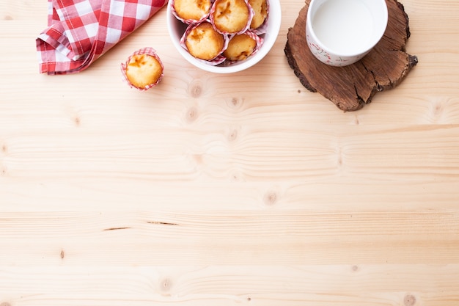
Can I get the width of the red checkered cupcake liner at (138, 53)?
Approx. 0.057m
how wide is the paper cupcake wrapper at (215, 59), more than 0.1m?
No
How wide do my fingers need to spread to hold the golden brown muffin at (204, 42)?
Approx. 0.045m
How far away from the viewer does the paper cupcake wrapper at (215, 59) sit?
Approx. 0.873m
